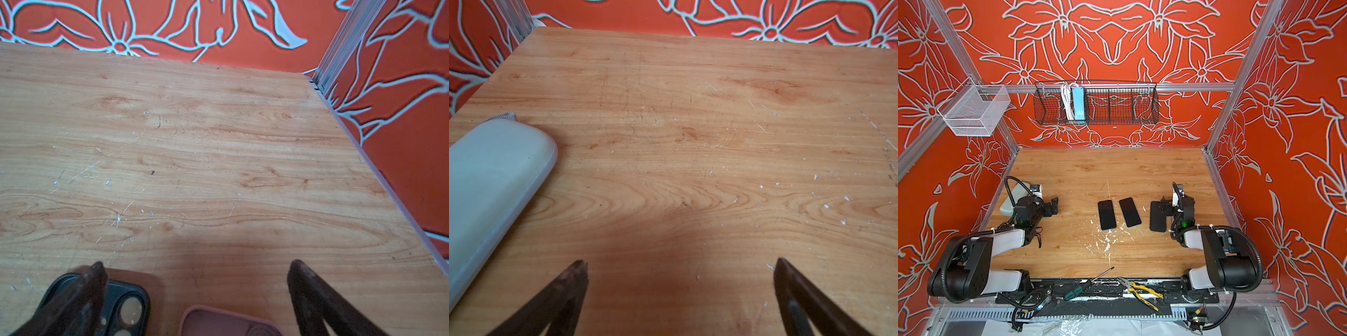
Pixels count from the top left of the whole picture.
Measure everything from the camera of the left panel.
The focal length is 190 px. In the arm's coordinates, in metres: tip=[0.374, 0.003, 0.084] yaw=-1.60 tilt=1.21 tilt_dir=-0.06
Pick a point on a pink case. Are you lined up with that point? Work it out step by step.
Pink case: pixel (226, 323)
Going straight down, the gripper lands at: (192, 298)
Error right in the image: about 0.025 m
Error up in the image: about -0.013 m
Image right, in the arm's axes = (cos(yaw), sin(yaw)) = (cos(-1.60), sin(-1.60)) = (-0.029, -1.000)
Image up, in the arm's axes = (-sin(yaw), cos(yaw)) = (1.000, -0.029)
Move = error right * image right + error up * image up = 0.025 * (-0.029, -1.000) + (-0.013) * (1.000, -0.029) = (-0.014, -0.025) m
New position = tip + move = (0.374, 0.003) + (-0.014, -0.025) = (0.360, -0.022) m
Length of the move = sqrt((-0.014)^2 + (-0.025)^2) = 0.029 m
Lined up (within 0.02 m)? 0.029 >= 0.02, so no
